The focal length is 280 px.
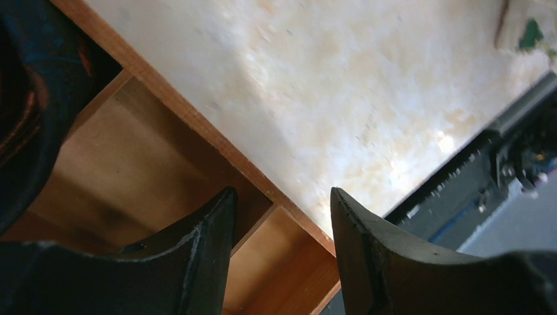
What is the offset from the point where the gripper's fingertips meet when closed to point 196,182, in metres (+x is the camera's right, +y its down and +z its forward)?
(-0.052, -0.005, 0.020)

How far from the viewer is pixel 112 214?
0.505 feet

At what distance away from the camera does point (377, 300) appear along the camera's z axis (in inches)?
2.97

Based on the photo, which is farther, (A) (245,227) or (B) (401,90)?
(B) (401,90)

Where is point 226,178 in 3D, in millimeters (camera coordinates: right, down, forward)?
(-35, 13, 177)

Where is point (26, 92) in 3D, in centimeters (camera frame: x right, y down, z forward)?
(-10.0, -2.6, 11.0)

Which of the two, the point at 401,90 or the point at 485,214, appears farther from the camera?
the point at 485,214

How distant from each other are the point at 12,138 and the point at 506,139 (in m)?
0.42

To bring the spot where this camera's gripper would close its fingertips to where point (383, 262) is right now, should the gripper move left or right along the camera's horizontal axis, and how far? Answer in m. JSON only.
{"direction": "right", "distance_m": 0.025}

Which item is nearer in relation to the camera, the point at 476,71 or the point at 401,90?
the point at 401,90

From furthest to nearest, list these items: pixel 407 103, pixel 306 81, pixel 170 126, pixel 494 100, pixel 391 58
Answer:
pixel 494 100
pixel 407 103
pixel 391 58
pixel 306 81
pixel 170 126

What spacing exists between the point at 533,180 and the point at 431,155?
0.706ft

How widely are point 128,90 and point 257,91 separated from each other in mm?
68

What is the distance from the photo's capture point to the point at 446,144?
27.8cm

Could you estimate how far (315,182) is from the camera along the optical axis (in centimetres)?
21.3

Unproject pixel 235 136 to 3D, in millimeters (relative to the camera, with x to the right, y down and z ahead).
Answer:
(-29, -13, 171)

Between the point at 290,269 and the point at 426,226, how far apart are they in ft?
0.57

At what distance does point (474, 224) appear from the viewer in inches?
13.76

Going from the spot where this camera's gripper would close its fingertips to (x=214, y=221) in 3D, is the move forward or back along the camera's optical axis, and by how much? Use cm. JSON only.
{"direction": "back", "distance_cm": 4.8}

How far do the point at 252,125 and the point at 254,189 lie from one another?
0.04 metres

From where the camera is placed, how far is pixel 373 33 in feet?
0.64

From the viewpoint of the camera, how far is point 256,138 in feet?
0.59

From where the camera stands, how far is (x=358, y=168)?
0.755 feet

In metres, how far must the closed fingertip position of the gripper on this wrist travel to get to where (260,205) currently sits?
0.05

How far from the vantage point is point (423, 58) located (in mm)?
225

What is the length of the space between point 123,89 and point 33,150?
0.04 metres

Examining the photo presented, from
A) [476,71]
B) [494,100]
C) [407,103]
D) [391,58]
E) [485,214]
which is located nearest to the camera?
[391,58]
